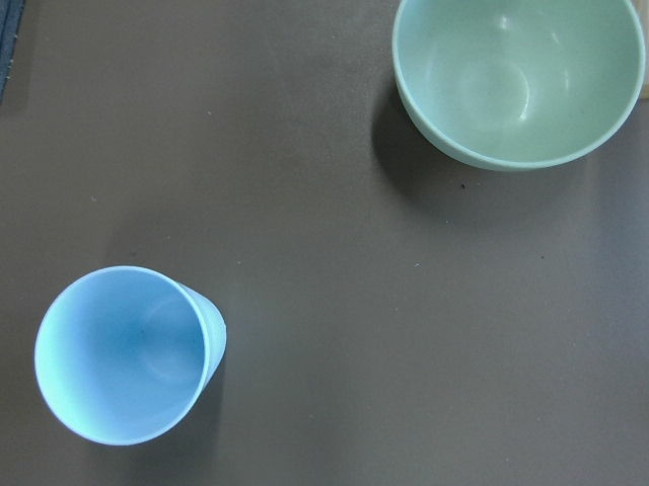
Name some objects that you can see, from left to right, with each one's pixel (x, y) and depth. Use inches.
- light blue cup: [123, 354], 10.7 in
- light green bowl: [508, 85], 11.8 in

